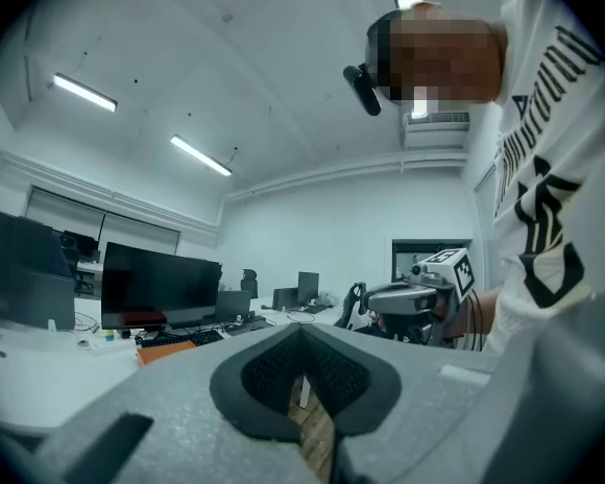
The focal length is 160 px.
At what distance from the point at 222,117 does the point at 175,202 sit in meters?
2.247

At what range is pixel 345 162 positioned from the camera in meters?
2.333

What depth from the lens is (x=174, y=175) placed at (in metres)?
2.934

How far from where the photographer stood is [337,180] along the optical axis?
2.867 meters

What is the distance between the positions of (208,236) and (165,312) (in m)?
3.957

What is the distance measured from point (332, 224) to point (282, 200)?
1343 millimetres

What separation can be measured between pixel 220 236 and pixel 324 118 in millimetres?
3915

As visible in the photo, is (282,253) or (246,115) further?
(282,253)

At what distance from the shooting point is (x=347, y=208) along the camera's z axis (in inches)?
104.61

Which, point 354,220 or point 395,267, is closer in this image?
point 395,267

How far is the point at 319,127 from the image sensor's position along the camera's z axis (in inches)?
90.81

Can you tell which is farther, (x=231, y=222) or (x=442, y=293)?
(x=231, y=222)

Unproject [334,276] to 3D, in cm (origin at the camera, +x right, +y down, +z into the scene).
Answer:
(52.2, 57.2, 251.9)

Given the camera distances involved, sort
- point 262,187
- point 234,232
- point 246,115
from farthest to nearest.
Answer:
point 234,232 → point 262,187 → point 246,115

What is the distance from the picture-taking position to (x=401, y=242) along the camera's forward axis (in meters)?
2.201

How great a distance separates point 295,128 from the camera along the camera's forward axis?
2303 millimetres

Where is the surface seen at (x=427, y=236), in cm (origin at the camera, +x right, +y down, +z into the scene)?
(181.2, -9.3, 196.0)

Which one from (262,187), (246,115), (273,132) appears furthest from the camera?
(262,187)

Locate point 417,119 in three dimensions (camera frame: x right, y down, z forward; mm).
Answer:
(1463, -1565, 1454)

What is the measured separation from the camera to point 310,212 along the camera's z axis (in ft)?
9.882

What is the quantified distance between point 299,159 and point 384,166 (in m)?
1.713

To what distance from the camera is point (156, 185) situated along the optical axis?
103.16 inches

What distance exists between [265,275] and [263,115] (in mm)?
2970
